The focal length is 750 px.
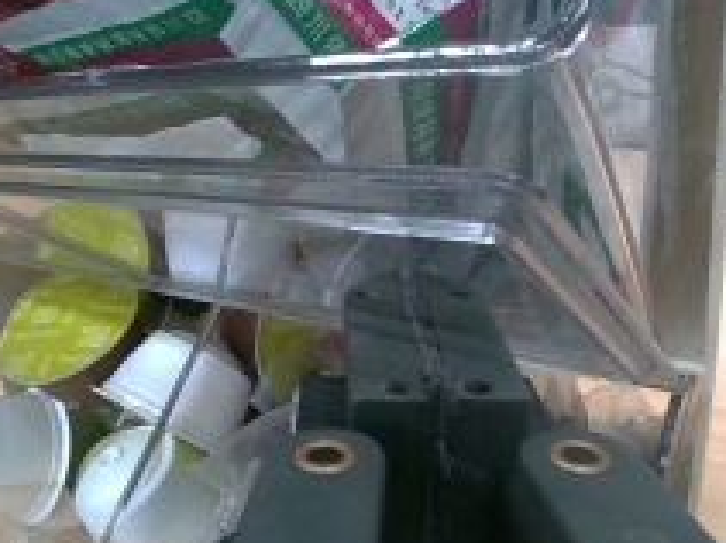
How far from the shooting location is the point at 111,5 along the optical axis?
0.440 ft

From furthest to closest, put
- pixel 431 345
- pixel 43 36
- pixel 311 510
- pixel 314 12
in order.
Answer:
pixel 43 36 > pixel 314 12 > pixel 431 345 > pixel 311 510

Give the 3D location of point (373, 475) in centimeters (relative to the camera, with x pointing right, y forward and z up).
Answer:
(0.1, 6.8, -1.9)

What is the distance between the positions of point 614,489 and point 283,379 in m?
0.173

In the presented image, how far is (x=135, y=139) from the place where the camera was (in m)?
0.111

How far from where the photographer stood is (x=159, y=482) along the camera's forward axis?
0.223 metres

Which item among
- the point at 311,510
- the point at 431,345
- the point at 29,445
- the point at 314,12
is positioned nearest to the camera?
the point at 311,510

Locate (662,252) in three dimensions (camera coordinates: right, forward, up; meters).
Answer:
(0.048, 0.121, 0.003)

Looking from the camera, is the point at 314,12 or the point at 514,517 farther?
the point at 314,12

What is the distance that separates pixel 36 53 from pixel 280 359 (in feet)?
0.377

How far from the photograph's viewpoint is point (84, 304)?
0.256 meters

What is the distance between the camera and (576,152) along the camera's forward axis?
7.5cm

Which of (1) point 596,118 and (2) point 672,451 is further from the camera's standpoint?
(2) point 672,451

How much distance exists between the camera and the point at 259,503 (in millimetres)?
64

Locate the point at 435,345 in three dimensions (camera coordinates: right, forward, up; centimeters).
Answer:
(0.9, 9.3, -0.9)

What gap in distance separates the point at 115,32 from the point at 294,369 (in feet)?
0.396

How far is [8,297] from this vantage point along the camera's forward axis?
29.5 cm

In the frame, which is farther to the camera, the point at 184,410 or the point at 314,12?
the point at 184,410

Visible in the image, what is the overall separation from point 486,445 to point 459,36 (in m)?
0.057

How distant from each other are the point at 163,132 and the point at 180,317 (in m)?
0.158

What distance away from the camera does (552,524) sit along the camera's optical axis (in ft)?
0.208

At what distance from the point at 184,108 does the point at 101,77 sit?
0.043 ft

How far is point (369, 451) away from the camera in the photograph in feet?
0.235
